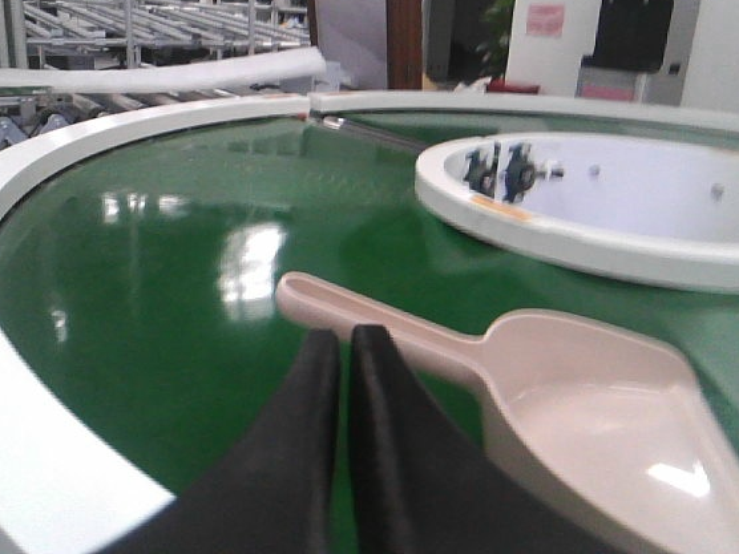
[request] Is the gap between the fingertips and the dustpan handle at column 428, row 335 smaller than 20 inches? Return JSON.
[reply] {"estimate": true}
